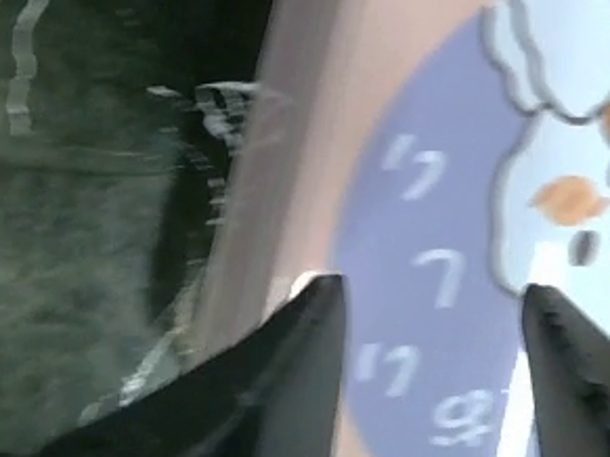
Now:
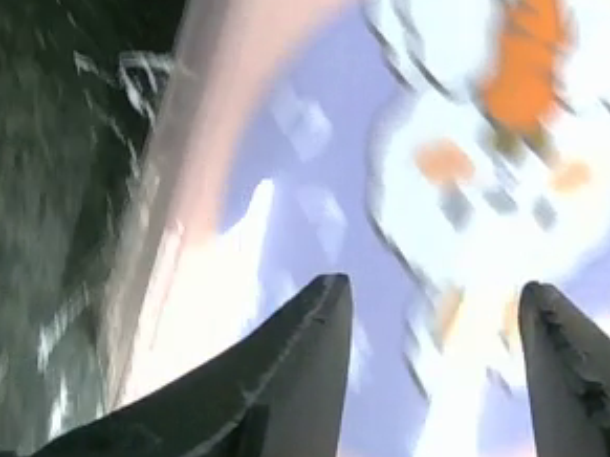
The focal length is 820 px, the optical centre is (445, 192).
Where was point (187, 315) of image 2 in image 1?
hidden
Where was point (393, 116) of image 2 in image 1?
[510, 148]
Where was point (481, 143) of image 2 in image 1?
[606, 174]
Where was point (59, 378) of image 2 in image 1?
hidden
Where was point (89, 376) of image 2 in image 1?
hidden
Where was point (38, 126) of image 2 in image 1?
[117, 161]
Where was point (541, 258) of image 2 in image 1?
out of view
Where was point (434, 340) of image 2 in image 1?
hidden
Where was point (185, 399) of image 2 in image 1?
on the gripper
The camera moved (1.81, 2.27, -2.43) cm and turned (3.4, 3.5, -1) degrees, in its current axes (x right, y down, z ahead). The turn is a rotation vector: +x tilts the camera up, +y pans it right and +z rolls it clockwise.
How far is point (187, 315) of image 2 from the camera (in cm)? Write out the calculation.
In image 1: hidden, so can't triangulate
Depth by eye: about 21.3 cm
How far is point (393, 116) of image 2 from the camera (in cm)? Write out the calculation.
In image 1: (510, 148)
Lens distortion: small
Corrected for the turn = (510, 148) rotated by (-3.4, -3.5, 1) degrees = (460, 197)
Shift in y = 197 - 116 = 81 px
Pixels from centre = 197 - 192 = 5 px
Depth = (focal length * move down - pixels from centre * move ahead) / shift = (820 * 2.27 - 5 * (-2.43)) / 81 = (1861.4 - (-12.15)) / 81 = 1873.55 / 81 = 23.1 cm
